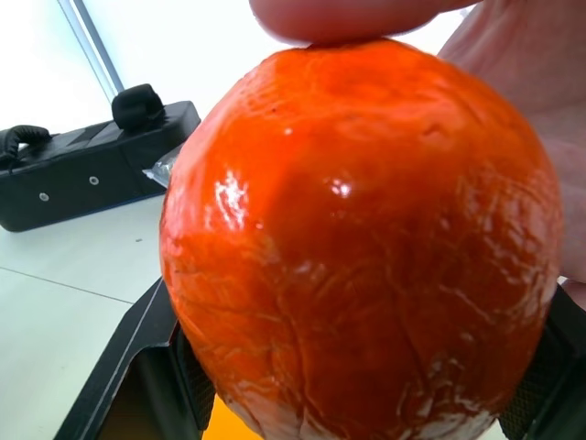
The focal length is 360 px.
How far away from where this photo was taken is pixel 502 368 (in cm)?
5.6

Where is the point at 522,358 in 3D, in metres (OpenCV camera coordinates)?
(0.038, 0.023, 0.058)

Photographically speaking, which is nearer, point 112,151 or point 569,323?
point 569,323

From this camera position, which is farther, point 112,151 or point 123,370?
point 112,151

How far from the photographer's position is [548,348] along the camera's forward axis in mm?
60

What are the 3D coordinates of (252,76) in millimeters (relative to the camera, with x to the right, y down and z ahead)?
(-6, -24, 60)

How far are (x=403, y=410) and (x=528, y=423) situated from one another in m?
0.03

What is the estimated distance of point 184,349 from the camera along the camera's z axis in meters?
0.06

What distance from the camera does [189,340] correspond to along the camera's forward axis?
6.1cm

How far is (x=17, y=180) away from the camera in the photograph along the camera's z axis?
48.2 centimetres

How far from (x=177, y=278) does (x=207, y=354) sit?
1.3cm

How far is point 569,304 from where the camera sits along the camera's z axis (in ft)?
0.21

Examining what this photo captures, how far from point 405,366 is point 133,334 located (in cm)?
4.4

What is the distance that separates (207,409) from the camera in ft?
0.23

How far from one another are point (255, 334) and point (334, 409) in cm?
1.7

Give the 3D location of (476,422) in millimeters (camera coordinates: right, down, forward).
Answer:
(32, 34, 60)

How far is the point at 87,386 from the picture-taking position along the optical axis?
56 mm

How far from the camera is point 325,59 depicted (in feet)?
0.18

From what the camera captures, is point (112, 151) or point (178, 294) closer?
point (178, 294)

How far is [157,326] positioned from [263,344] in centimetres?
2.0

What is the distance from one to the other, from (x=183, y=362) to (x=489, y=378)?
0.05 metres
